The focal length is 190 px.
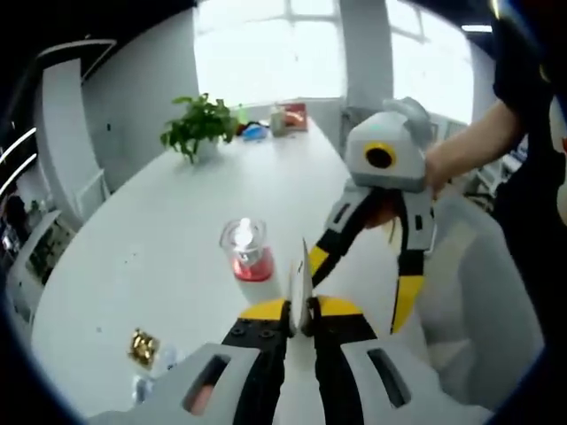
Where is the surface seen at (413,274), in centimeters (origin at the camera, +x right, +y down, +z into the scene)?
(10.0, 5.0, 12.0)

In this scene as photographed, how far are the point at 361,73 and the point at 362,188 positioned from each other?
2.362 metres

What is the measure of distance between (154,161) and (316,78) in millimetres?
1933

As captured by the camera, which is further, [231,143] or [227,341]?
[231,143]

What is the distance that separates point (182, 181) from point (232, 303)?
1.957 feet

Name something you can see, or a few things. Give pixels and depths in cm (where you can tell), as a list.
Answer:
- potted plant [203, 125]: 68.5 cm
- grey chair [483, 310]

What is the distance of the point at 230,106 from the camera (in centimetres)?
196.8

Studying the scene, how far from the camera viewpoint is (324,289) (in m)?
0.280

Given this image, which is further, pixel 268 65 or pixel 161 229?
pixel 268 65

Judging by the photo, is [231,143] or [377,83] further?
[377,83]

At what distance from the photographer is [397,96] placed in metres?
1.816

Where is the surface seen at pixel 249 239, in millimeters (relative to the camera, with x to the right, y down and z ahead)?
(-32, 23, 156)

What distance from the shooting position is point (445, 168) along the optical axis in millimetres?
161

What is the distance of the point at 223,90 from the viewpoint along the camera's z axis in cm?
184.2

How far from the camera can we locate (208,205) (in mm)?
508

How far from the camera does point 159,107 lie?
181.2cm

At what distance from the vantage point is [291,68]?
1740 mm

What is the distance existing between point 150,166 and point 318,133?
1.116 metres
